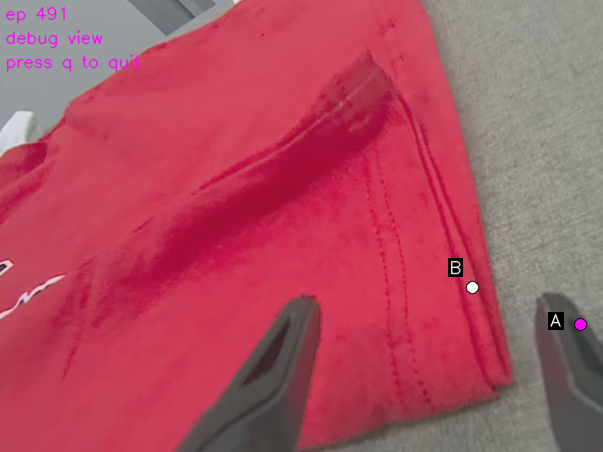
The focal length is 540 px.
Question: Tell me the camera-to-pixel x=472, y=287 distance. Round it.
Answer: I'd estimate 11 cm.

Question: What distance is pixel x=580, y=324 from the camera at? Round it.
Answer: I'd say 8 cm.

